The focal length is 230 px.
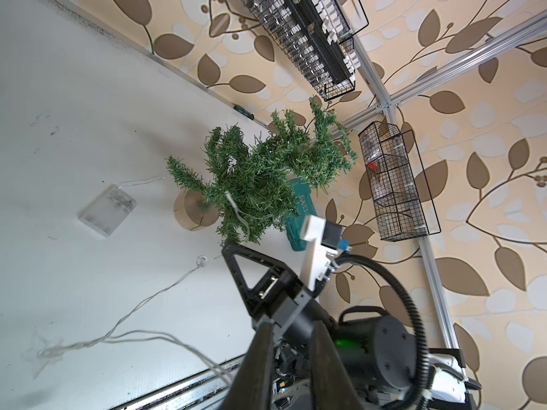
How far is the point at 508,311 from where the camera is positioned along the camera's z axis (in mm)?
564

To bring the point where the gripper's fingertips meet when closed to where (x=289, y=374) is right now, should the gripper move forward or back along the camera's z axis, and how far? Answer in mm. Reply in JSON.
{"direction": "back", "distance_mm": 29}

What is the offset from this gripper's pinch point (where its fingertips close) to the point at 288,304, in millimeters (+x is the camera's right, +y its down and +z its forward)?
(9, 47, 144)

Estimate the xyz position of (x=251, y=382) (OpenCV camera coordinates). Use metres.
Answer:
(-0.006, 0.044, 0.061)

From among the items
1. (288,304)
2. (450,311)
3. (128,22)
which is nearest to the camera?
(288,304)

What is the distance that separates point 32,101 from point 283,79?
0.587 metres

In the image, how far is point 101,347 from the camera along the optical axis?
405 millimetres

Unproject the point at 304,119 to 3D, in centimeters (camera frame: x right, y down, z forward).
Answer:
(13.2, -32.9, 93.0)

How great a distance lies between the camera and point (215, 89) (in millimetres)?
758

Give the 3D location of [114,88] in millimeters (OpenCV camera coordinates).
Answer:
(-343, -238, 530)

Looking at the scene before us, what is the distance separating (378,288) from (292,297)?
2.277ft

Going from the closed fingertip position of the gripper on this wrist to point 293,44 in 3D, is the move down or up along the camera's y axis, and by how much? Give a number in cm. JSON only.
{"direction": "up", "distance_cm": 35.9}

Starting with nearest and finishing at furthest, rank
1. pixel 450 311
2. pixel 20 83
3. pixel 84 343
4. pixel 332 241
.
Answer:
pixel 332 241 → pixel 84 343 → pixel 20 83 → pixel 450 311

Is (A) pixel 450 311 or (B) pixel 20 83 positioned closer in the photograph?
(B) pixel 20 83

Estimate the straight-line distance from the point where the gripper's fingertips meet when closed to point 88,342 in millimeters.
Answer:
456

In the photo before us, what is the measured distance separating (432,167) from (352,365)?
0.743 meters

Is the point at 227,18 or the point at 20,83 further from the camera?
the point at 227,18

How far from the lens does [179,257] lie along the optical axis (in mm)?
537

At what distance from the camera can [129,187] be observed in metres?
0.501

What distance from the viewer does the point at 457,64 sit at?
707 millimetres

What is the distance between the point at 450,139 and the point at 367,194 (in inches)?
12.52

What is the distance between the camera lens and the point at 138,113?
1.820 feet

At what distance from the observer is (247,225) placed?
16.49 inches

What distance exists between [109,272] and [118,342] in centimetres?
11.4

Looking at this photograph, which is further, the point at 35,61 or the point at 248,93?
the point at 248,93

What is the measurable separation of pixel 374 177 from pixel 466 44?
0.470 metres

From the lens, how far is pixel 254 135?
846 mm
